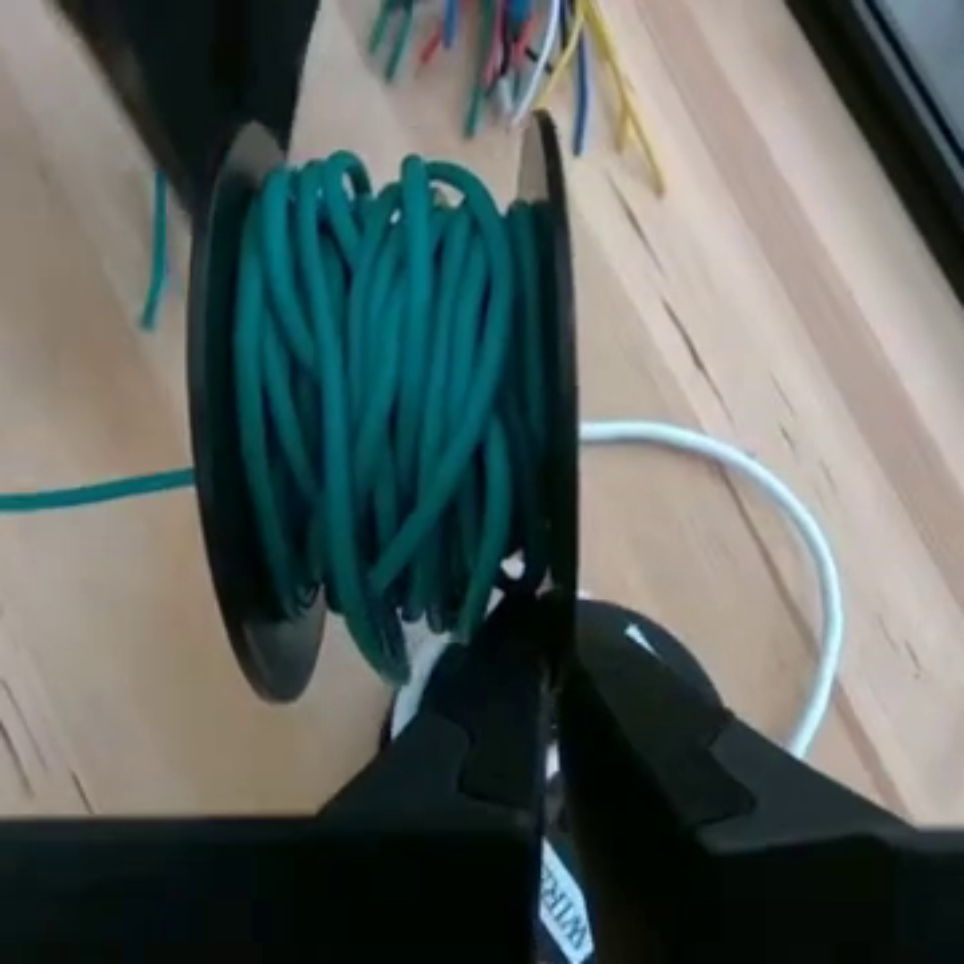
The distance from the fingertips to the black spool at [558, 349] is 3.8 cm.
